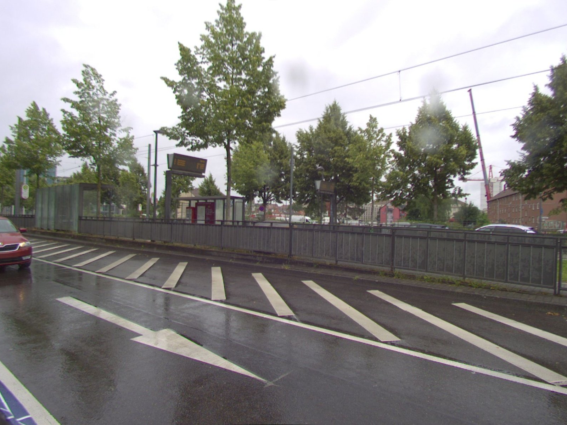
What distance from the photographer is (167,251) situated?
42.2 feet

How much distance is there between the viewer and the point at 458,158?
27720 mm

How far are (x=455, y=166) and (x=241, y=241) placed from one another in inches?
881

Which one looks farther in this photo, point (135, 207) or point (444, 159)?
point (135, 207)

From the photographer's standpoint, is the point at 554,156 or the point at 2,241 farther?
the point at 554,156

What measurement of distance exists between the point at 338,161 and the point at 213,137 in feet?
75.3

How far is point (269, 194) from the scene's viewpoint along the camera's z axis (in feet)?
138

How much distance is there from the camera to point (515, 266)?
6443 millimetres

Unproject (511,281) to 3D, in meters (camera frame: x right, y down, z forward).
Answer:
(4.10, 1.20, 6.47)

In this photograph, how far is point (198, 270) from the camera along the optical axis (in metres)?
12.0

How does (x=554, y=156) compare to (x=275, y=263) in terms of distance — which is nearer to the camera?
(x=275, y=263)

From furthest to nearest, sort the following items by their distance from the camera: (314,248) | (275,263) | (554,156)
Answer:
(554,156), (275,263), (314,248)

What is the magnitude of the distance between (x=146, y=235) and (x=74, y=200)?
27.3 ft

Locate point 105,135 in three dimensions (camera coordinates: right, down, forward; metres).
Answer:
(-8.97, -3.76, 17.54)

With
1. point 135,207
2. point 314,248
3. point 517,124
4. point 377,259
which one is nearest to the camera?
point 377,259

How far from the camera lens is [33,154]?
22612 mm

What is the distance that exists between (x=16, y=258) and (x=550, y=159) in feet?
99.6

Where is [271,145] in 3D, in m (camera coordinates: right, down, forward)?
(-1.47, -7.86, 42.77)

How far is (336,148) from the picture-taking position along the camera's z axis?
105 ft

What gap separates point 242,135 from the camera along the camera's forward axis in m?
11.1

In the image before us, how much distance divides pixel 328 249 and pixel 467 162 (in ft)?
85.7

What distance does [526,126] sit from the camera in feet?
86.8

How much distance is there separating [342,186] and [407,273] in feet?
94.9
